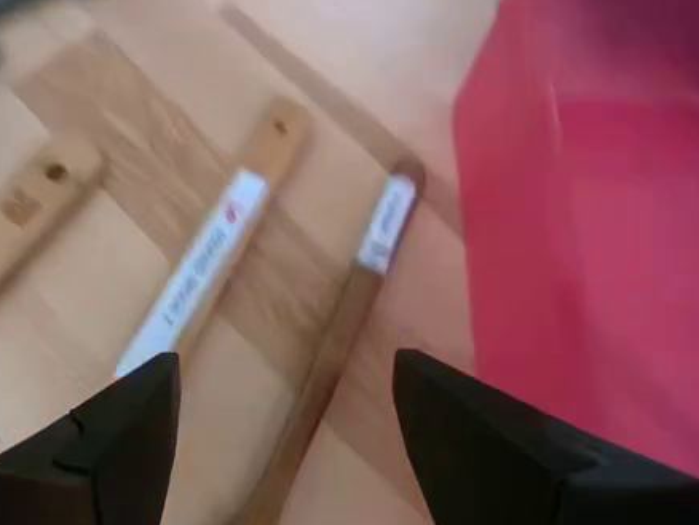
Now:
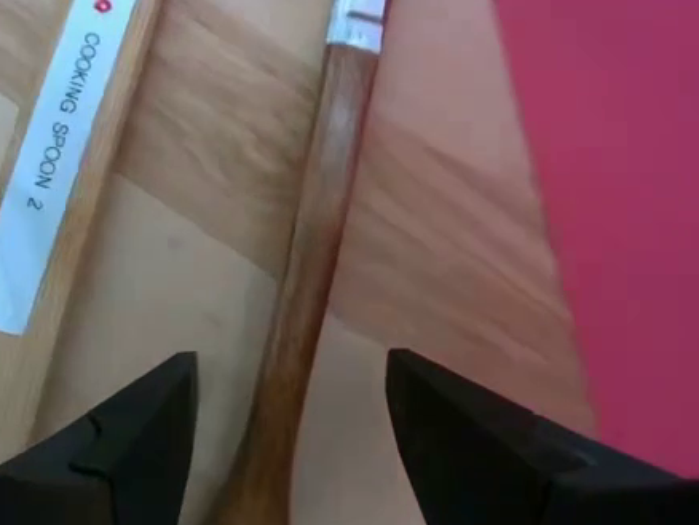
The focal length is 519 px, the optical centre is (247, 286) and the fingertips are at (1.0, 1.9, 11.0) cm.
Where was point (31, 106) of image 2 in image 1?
[178, 265]
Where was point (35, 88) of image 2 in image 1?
[183, 255]
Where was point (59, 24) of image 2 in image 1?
[203, 221]
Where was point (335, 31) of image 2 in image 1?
[361, 256]
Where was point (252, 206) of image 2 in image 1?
[291, 347]
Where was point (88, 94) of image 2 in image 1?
[210, 263]
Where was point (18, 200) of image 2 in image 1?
[160, 318]
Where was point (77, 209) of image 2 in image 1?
[189, 331]
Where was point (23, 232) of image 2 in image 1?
[156, 335]
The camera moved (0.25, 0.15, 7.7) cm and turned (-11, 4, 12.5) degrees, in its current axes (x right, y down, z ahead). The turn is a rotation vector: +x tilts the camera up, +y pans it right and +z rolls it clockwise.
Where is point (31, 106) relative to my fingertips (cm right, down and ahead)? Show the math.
In image 1: (178, 265)
Lens distortion: small
Without the rotation = (178, 265) rotated by (11, -4, -12.5) degrees = (125, 183)
Disparity in x = 125 - 31 = 94 px
Pixels from centre = 125 - 247 = -122 px
Depth = (focal length * move right - pixels from centre * move ahead) / disparity = (519 * 0.25 - (-122) * 7.7) / 94 = (129.75 - (-939.4)) / 94 = 1069.15 / 94 = 11.4 cm
Right of the camera = (x - centre x) * depth / focal length = (31 - 247) * 11.4 / 519 = -4.7 cm
Down from the camera = (y - centre y) * depth / focal length = (106 - 286) * 11.4 / 519 = -4.0 cm
From the fingertips = (right, down, depth) - fingertips = (-4.7, -4.0, 11.4) - (1.0, 1.9, 11.0) = (-5.7, -5.9, 0.4) cm
Between the fingers? no
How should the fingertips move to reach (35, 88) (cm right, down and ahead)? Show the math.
In image 1: (183, 255)
Lens distortion: small
Without the rotation = (183, 255) rotated by (11, -4, -12.5) degrees = (127, 172)
Disparity in x = 127 - 35 = 92 px
Pixels from centre = 127 - 247 = -120 px
Depth = (focal length * move right - pixels from centre * move ahead) / disparity = (519 * 0.25 - (-120) * 7.7) / 92 = (129.75 - (-924)) / 92 = 1053.75 / 92 = 11.5 cm
Right of the camera = (x - centre x) * depth / focal length = (35 - 247) * 11.5 / 519 = -4.7 cm
Down from the camera = (y - centre y) * depth / focal length = (88 - 286) * 11.5 / 519 = -4.4 cm
From the fingertips = (right, down, depth) - fingertips = (-4.7, -4.4, 11.5) - (1.0, 1.9, 11.0) = (-5.7, -6.3, 0.5) cm
Between the fingers? no
